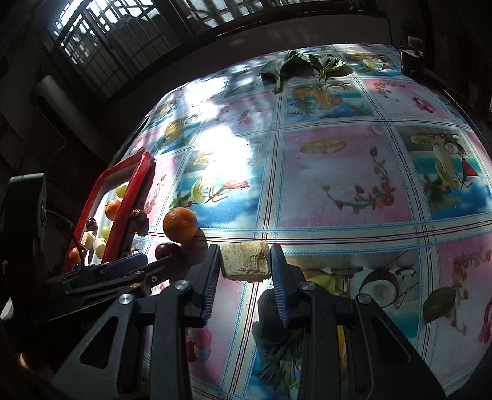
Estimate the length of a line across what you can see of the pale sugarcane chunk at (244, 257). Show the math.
Real span ~ 2.5 cm
Edge pixels: (244, 241), (246, 282)
Span in pixels = sqrt((246 - 244)**2 + (282 - 241)**2) = 41 px
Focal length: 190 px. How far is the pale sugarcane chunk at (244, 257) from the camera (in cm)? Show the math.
Depth = focal length * real span / span in pixels = 190 * 2.5 / 41 = 11.6 cm
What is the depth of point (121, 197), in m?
0.29
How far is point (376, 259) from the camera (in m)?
0.11
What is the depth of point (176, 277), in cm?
17.0
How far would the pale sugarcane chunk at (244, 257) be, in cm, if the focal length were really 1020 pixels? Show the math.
Depth = focal length * real span / span in pixels = 1020 * 2.5 / 41 = 62.2 cm
